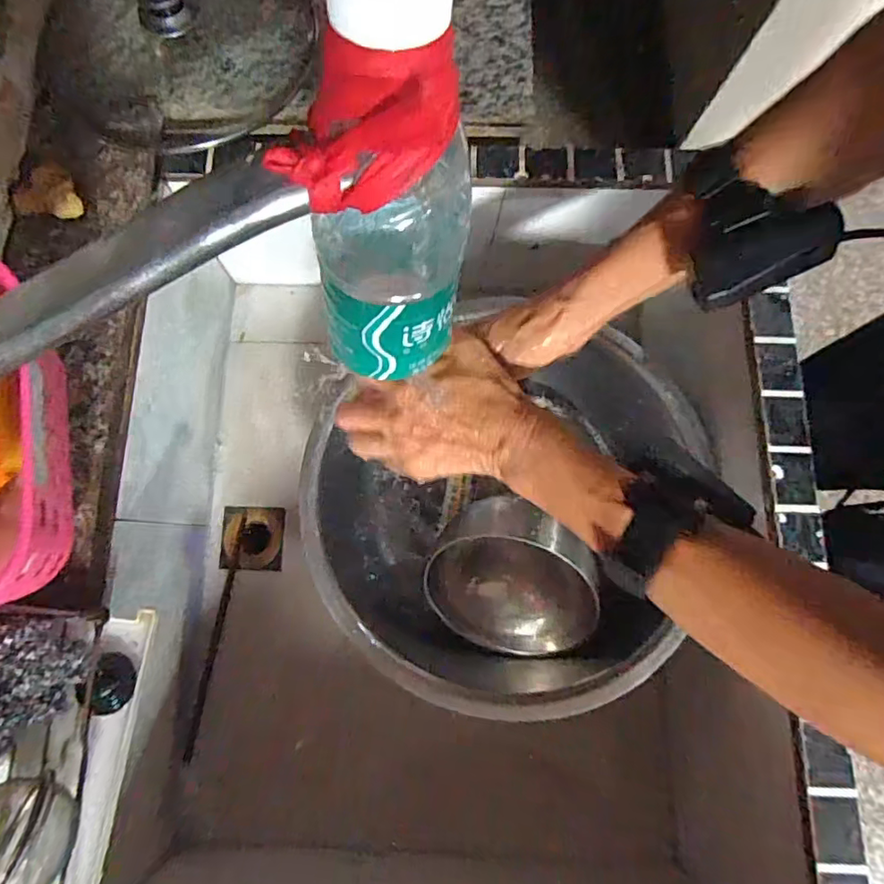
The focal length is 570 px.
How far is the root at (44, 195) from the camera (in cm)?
44.2
